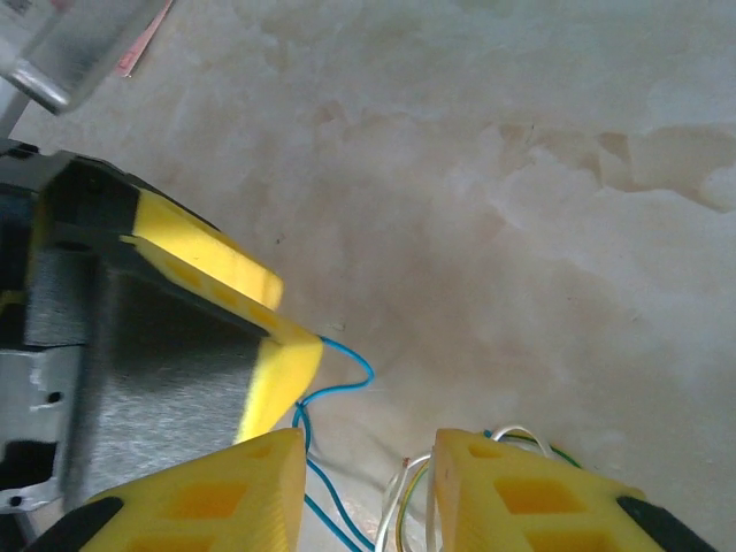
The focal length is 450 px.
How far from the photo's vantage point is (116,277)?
85mm

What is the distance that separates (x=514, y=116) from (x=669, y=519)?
0.151 meters

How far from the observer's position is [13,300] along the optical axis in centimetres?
10.0

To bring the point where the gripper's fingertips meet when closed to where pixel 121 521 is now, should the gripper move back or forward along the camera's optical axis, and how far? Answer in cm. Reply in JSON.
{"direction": "back", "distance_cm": 3.5}

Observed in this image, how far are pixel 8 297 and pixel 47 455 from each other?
3.7cm

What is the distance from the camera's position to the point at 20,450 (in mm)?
98

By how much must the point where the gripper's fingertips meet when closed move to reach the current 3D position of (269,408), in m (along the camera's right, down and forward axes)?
(-0.025, -0.004, 0.018)

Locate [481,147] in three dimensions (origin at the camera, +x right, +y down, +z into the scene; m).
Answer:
(0.045, -0.053, 0.178)

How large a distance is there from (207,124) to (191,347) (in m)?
0.216

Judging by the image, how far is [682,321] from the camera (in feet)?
0.425

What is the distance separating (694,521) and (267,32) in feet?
0.987

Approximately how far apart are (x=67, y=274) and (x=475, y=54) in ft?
0.581

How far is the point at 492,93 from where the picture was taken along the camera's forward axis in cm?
18.3

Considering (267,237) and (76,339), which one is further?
(267,237)

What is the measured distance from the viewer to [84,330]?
9.1 cm

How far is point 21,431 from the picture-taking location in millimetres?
95

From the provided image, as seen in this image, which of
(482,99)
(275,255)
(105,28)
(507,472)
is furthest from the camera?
(275,255)

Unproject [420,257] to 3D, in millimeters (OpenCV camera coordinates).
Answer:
(20, -9, 177)

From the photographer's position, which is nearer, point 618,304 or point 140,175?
point 618,304

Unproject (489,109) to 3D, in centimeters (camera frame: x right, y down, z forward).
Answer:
(4.9, -6.9, 18.2)

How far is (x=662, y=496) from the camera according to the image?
0.394 feet

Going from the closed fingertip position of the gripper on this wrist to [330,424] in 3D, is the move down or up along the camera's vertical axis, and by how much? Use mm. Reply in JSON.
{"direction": "down", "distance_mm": 20}

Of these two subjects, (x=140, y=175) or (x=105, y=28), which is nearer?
(x=105, y=28)

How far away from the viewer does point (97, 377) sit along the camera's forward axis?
0.090 metres

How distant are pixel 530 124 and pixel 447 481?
139mm

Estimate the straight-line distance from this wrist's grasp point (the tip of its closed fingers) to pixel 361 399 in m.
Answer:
0.078

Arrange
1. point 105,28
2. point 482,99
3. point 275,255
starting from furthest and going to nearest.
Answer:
point 275,255, point 482,99, point 105,28
